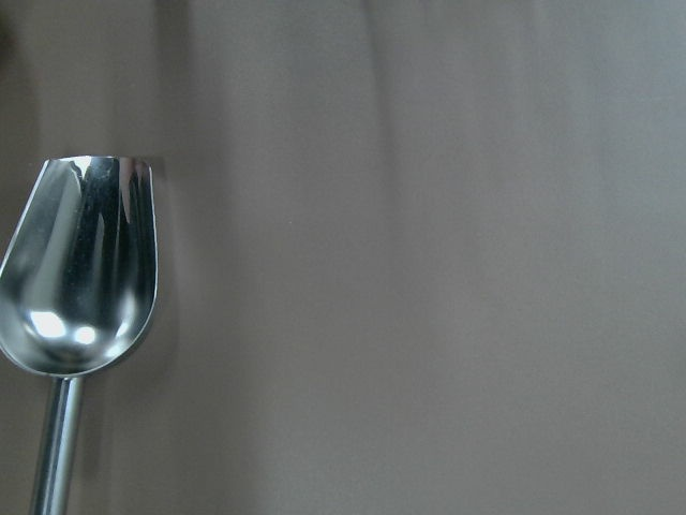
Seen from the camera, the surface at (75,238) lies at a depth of 0.308 m.
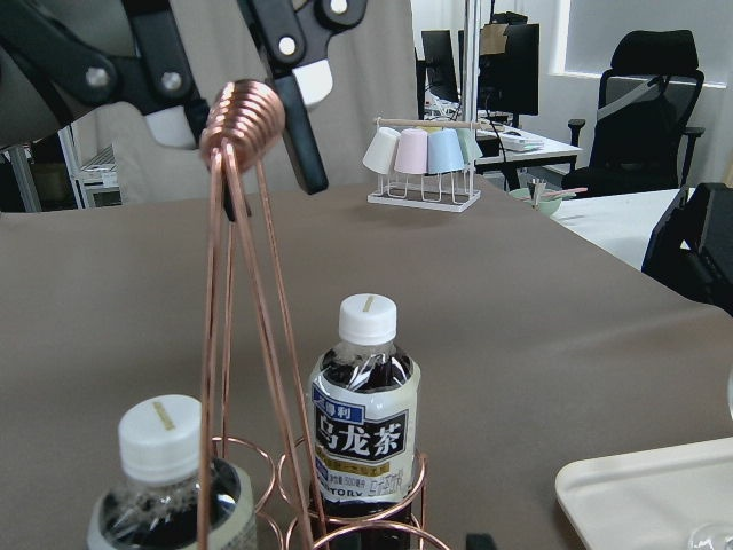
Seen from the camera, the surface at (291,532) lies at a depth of 0.385 m.
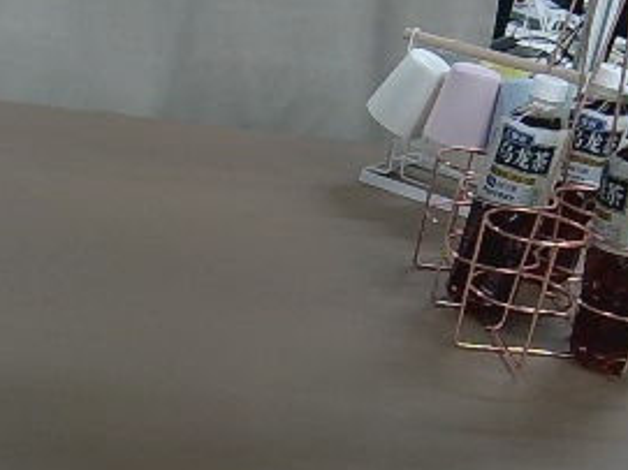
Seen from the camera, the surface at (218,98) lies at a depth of 2.043 m.
